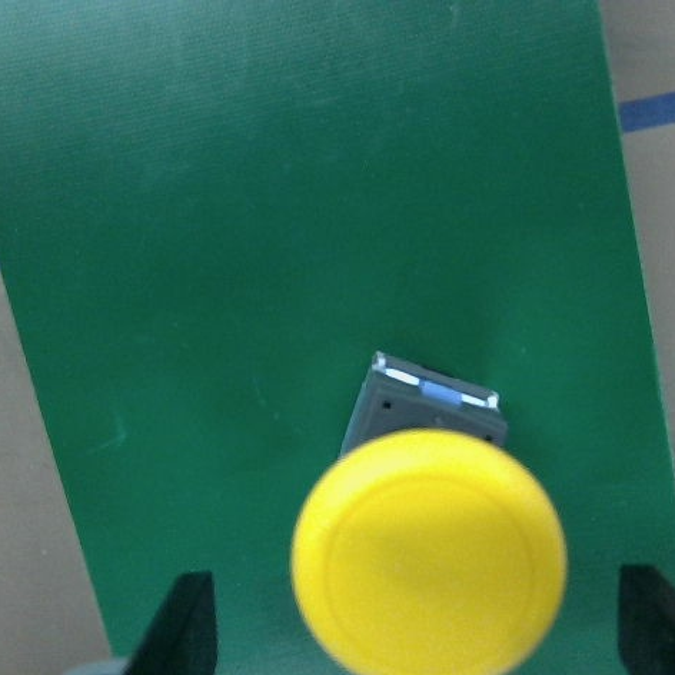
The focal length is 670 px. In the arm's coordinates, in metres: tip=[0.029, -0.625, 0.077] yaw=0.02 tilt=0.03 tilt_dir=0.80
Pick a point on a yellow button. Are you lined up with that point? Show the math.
Yellow button: pixel (428, 557)
Going straight down, the gripper lands at: (412, 582)
Error right in the image ~ 0.000 m
Error up in the image ~ 0.019 m
Image right, in the arm's axes = (cos(yaw), sin(yaw)) = (cos(0.02), sin(0.02)) = (1.000, 0.020)
Image up, in the arm's axes = (-sin(yaw), cos(yaw)) = (-0.020, 1.000)
Move = error right * image right + error up * image up = 0.000 * (1.000, 0.020) + 0.019 * (-0.020, 1.000) = (0.000, 0.019) m
Target = tip + move = (0.029, -0.625) + (0.000, 0.019) = (0.029, -0.606) m
Length of the move = sqrt(0.000**2 + 0.019**2) = 0.019 m
Lined up (within 0.02 m)? 0.019 < 0.02, so yes
